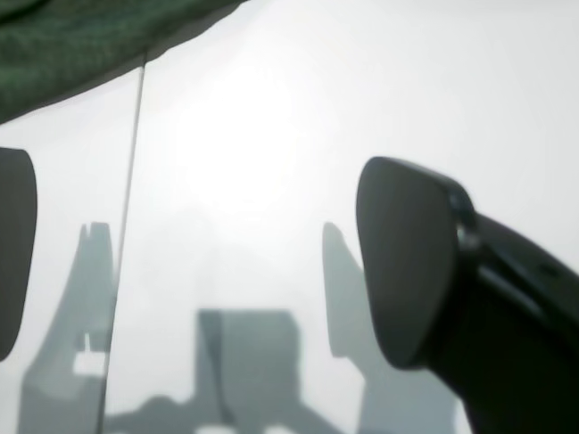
(1) Let me know whether the point at (297, 127) is farther from the camera than 20 in. (Y/N)
Solution: N
(2) how far apart the point at (126, 259) and the point at (520, 169)
No need to be exact. Reply in plain English.
Solution: roughly 6 in
(3) The point at (106, 340) to the point at (310, 402), how far? No need to be exact. Reply in plain English.
Solution: They're about 3 in apart.
(4) Not the pixel distance, the real one: how far is the point at (113, 103) from the point at (297, 127)? No need to be exact. Reply in plain English.
Solution: Best guess: 3 in.
